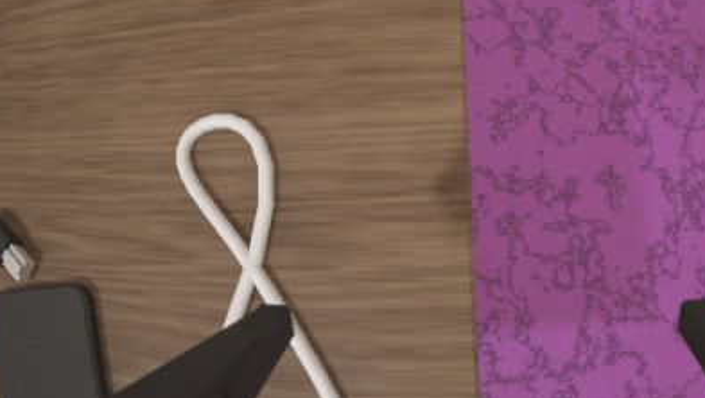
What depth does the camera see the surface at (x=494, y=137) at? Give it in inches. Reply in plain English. The depth of the surface at (x=494, y=137) is 44.1 inches.
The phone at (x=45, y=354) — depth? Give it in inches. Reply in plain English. The estimated depth of the phone at (x=45, y=354) from the camera is 8.4 inches.
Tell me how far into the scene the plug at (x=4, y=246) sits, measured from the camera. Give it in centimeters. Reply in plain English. The plug at (x=4, y=246) appears at a camera distance of 22.3 centimeters.
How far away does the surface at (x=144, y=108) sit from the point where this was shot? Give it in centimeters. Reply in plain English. From the lens, the surface at (x=144, y=108) is about 23.5 centimeters away.
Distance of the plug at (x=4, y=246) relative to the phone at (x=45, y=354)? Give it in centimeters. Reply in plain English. The 3D distance between the phone at (x=45, y=354) and the plug at (x=4, y=246) comes to 5.4 centimeters.
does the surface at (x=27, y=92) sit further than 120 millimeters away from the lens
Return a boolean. true
